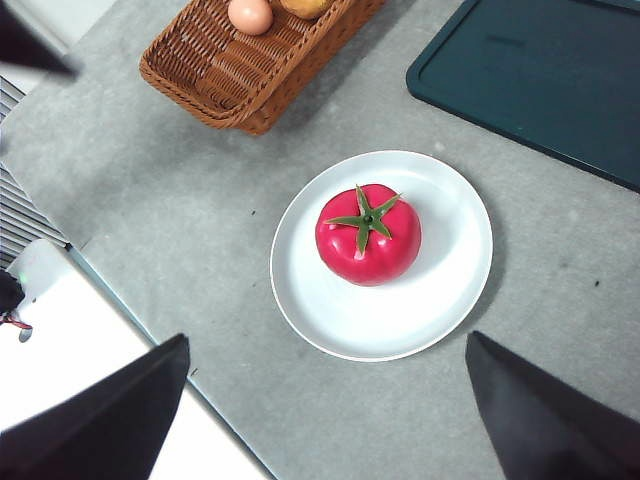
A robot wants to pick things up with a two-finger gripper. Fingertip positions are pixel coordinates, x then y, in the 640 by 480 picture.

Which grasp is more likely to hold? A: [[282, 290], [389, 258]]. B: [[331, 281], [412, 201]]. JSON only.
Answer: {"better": "B", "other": "finger_hits_object"}

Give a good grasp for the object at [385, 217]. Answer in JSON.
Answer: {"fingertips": [[320, 269], [416, 203]]}

